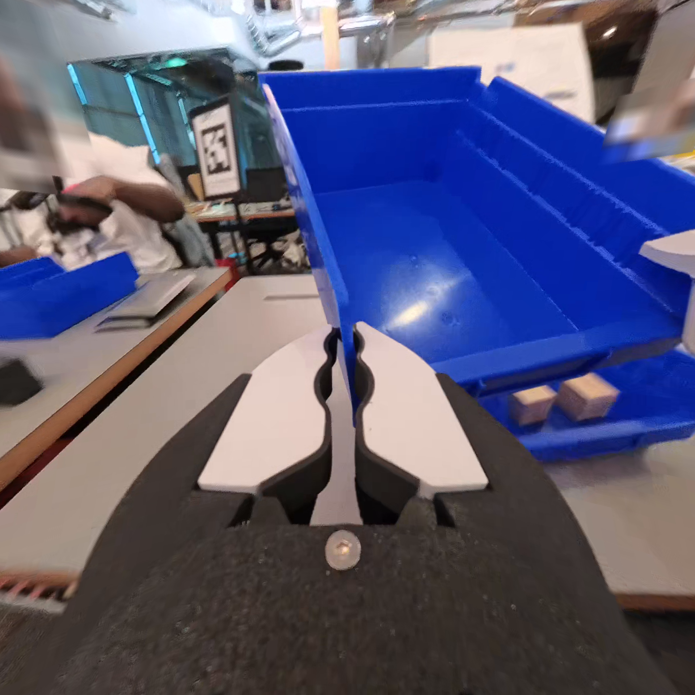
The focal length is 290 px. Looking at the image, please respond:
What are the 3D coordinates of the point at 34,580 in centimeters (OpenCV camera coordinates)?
(-28.4, 21.1, 26.5)

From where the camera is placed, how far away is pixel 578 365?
151mm

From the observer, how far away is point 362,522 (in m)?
0.273

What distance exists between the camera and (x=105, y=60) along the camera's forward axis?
416.7 cm

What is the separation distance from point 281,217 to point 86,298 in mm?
2088

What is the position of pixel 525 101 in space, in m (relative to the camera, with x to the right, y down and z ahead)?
(0.145, -0.201, 0.238)

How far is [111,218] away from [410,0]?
225.86 inches

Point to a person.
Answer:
[124,210]

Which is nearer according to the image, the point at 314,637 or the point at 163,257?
the point at 314,637

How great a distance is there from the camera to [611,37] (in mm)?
4707

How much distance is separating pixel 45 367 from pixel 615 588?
2.530ft

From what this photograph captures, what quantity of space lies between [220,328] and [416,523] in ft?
2.105

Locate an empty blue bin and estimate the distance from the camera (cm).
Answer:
(432, 263), 26.0 cm

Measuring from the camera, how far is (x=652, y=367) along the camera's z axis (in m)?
0.320

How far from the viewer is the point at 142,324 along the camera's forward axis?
0.585 metres

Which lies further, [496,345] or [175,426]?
[175,426]

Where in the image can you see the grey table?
(225, 376)

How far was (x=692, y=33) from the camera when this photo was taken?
3941mm

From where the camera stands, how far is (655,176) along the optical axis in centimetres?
17.0

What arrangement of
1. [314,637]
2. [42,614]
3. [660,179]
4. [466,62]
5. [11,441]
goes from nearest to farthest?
[314,637]
[660,179]
[11,441]
[466,62]
[42,614]
